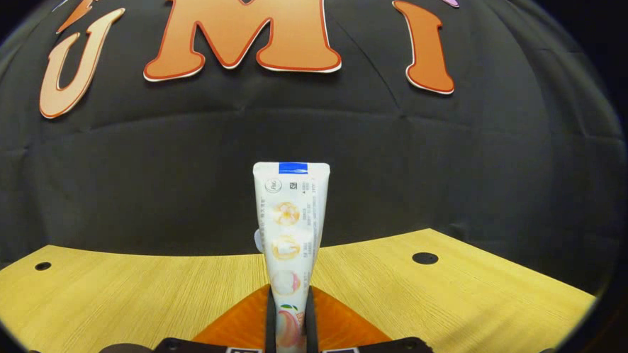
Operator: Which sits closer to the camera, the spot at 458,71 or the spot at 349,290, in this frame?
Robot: spot at 349,290
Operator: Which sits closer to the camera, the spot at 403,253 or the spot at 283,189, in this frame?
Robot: spot at 283,189
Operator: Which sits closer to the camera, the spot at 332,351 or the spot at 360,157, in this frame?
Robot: spot at 332,351
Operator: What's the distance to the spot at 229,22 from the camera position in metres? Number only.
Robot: 0.322
